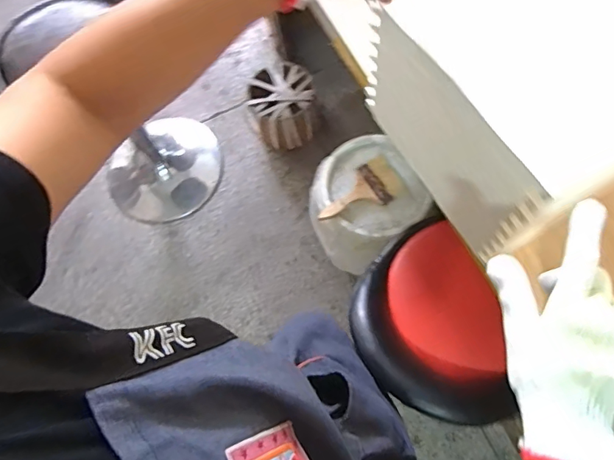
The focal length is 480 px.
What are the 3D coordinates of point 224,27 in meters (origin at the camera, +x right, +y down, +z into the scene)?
(-0.061, -0.152, 0.367)

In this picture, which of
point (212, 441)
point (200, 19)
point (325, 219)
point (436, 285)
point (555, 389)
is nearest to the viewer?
point (212, 441)

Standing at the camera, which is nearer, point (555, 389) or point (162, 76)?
point (555, 389)

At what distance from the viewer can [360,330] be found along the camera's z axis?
807 mm

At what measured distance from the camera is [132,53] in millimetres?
367

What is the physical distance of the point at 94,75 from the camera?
1.219 ft

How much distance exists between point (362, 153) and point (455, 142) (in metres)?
0.58

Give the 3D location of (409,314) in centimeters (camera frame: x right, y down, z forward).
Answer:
(18.7, 15.4, 86.2)

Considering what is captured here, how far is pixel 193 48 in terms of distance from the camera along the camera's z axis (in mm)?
373

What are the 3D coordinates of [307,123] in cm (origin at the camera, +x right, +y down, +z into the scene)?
(0.3, -33.0, 148.8)

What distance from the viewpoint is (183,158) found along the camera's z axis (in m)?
1.58

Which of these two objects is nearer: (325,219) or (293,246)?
(325,219)

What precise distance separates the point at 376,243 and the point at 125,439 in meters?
0.79

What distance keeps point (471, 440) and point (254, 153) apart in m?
1.06

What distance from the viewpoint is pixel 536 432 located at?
1.034ft

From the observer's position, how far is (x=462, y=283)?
2.761ft

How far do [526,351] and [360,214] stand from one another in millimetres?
673

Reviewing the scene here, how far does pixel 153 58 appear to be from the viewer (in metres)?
0.37

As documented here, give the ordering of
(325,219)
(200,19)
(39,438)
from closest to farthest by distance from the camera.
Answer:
1. (39,438)
2. (200,19)
3. (325,219)

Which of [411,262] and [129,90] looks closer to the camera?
[129,90]

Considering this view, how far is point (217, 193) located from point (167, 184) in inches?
6.55

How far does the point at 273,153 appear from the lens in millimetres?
1577

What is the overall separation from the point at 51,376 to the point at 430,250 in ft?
2.40
